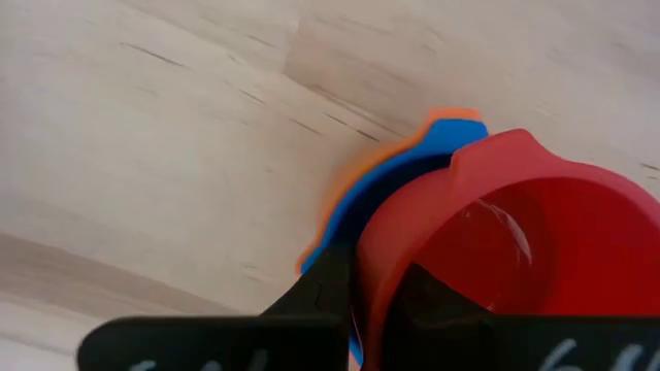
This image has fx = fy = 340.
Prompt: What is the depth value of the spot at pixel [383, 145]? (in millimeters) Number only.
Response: 149

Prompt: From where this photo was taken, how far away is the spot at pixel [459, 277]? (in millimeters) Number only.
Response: 127

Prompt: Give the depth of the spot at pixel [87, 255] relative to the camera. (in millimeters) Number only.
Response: 150

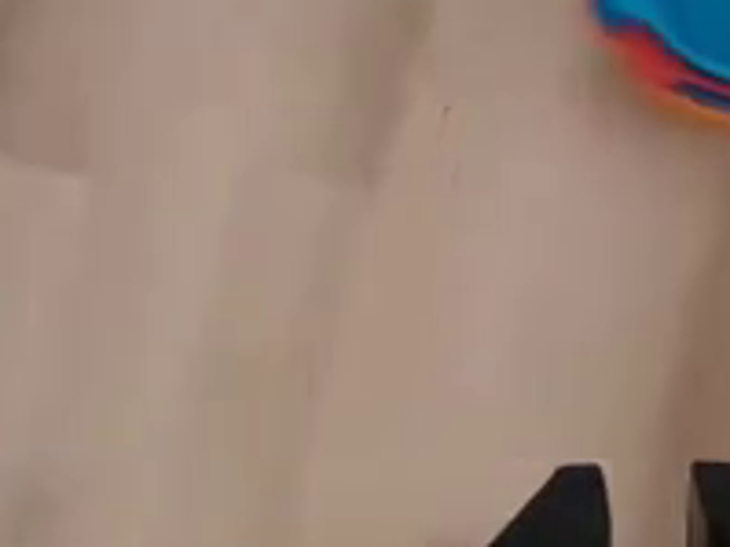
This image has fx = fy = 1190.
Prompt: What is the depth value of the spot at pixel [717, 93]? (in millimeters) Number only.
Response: 322

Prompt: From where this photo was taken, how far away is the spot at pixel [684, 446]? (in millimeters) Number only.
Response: 378

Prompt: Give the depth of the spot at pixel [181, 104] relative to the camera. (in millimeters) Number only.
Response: 405

